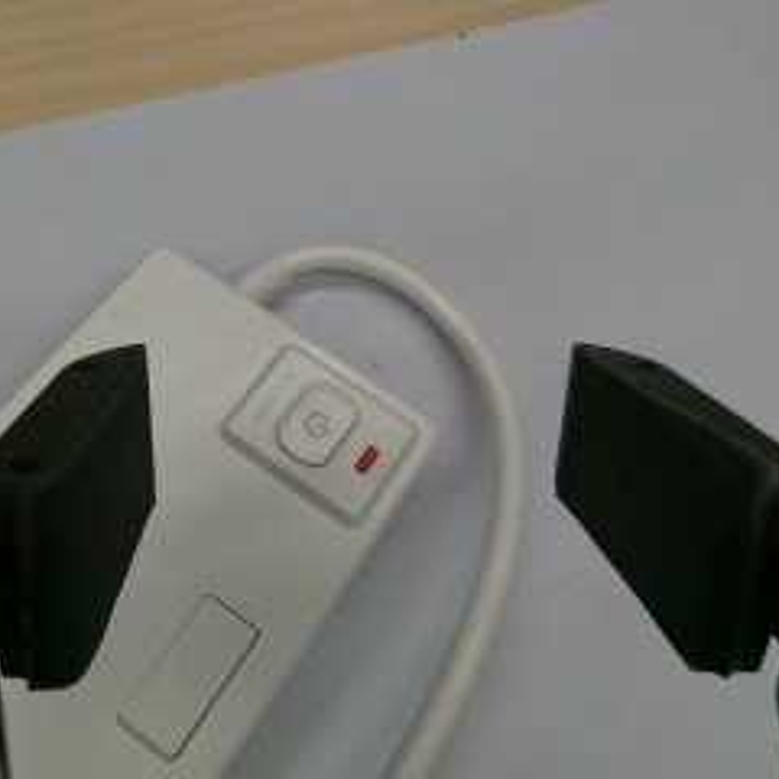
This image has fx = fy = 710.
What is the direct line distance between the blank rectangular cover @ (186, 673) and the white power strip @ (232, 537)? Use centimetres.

Just about 2.9 centimetres.

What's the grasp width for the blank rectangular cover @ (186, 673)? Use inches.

Just about 0.5 inches.

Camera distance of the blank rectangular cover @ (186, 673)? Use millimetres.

Roughly 139 millimetres from the viewpoint.

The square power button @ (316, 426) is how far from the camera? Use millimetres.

160 millimetres.

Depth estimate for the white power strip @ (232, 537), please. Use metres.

I'd say 0.152 metres.

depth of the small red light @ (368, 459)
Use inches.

It's roughly 6.3 inches from the lens.

